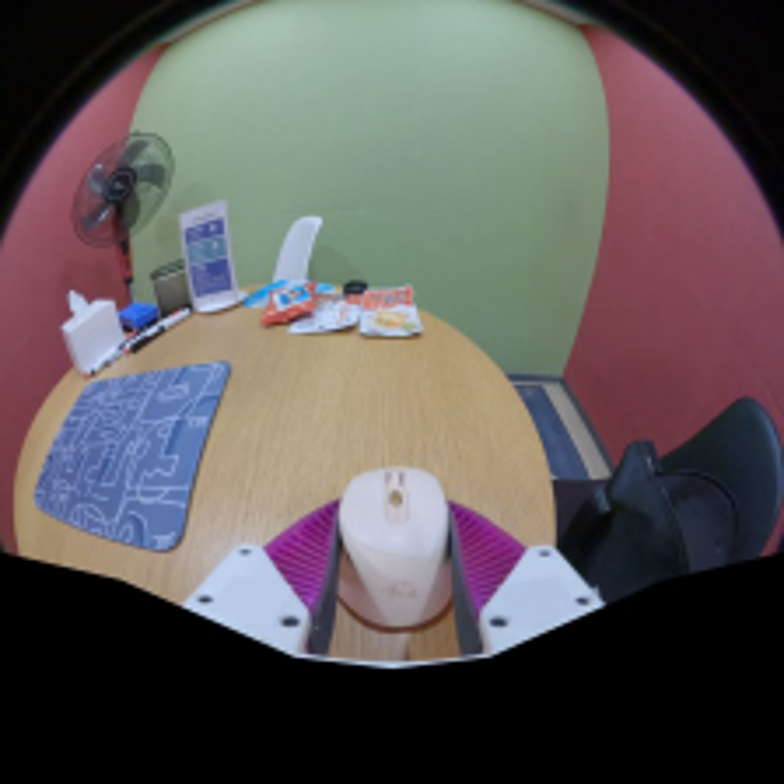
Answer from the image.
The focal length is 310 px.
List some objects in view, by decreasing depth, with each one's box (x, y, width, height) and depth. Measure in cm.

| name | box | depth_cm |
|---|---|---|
| white curved plastic object | [273, 217, 49, 63] | 87.7 |
| orange snack packet | [262, 284, 53, 42] | 43.2 |
| white sign stand | [178, 200, 67, 112] | 39.6 |

